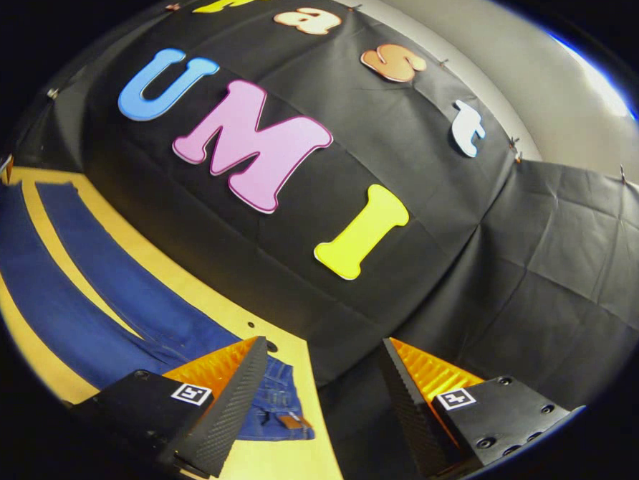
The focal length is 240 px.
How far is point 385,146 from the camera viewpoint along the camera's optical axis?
1.922ft

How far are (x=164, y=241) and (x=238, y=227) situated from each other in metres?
0.24

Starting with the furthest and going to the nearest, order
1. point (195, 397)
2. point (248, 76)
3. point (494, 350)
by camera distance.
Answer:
point (494, 350) > point (248, 76) > point (195, 397)

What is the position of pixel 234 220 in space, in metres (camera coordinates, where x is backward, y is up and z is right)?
(-0.552, 0.056, -0.215)

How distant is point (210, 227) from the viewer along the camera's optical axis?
55.1 centimetres

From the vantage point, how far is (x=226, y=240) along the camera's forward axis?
56.6cm

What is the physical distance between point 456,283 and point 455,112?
28.68 inches

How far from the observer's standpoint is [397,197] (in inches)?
25.07

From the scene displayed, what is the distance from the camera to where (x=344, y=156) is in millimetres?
568

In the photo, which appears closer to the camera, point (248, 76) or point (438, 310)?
point (248, 76)

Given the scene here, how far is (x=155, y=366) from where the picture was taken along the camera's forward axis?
10.78 inches

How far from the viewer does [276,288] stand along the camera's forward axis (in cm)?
63.6

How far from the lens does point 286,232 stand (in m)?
0.59

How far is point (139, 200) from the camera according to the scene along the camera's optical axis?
498 mm

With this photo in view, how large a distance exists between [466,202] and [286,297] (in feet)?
2.38

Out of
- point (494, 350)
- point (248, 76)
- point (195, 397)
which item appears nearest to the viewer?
point (195, 397)

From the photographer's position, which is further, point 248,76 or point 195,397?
point 248,76

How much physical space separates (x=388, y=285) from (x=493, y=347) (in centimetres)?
59.5

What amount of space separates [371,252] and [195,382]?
0.63 metres

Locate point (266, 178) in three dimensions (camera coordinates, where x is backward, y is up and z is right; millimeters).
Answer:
(-536, 172, -132)

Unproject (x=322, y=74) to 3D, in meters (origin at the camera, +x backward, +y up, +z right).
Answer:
(-0.493, 0.536, 0.006)

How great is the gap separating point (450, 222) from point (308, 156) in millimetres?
540

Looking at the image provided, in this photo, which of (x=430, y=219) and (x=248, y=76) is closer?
(x=248, y=76)
